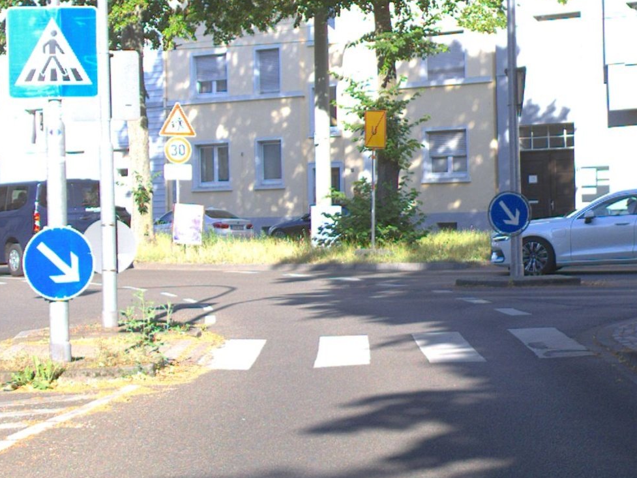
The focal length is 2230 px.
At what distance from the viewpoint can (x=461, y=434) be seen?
13.9m

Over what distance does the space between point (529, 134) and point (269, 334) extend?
1654 inches

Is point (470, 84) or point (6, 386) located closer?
point (6, 386)

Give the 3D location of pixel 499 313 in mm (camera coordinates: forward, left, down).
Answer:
(25996, -2114, 859)

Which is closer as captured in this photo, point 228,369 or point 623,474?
point 623,474

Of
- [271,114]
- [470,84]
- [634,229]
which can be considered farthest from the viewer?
[271,114]

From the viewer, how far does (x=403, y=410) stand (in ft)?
50.0

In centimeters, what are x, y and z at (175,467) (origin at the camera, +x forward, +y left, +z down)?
(1241, 80, 126)

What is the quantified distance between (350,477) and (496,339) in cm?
1006

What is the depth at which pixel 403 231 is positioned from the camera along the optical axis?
4555cm

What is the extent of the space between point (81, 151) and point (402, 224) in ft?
117

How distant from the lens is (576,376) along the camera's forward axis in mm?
17799

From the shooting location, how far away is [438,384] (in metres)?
17.3

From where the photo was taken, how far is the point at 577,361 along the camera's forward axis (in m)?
19.0

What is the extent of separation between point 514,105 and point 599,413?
50.8 m

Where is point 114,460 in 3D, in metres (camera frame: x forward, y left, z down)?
(12.62, 1.15, 1.24)

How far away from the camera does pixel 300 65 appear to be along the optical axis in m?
71.7

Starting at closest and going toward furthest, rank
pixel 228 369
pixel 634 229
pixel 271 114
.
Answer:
pixel 228 369, pixel 634 229, pixel 271 114

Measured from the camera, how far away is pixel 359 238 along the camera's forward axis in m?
45.0

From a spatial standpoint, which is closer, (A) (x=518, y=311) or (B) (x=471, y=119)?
(A) (x=518, y=311)

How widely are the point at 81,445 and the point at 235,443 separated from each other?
3.02 feet

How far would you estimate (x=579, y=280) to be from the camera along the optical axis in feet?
107

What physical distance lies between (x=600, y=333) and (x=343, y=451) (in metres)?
9.51
